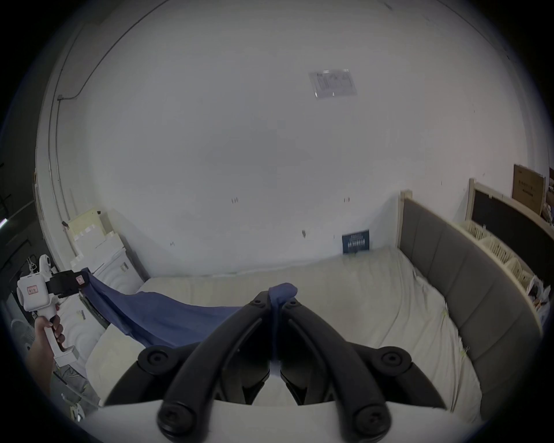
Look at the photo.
Measured from the camera, the surface at (410, 225) is 64.8 centimeters away.
From the lens, the surface at (168, 177) is about 87.0 centimeters away.
Seen from the camera, the surface at (347, 155) lies at a depth of 73.6 centimeters.
Between the surface at (370, 339) and the surface at (230, 215), the one lying at greater depth is the surface at (230, 215).
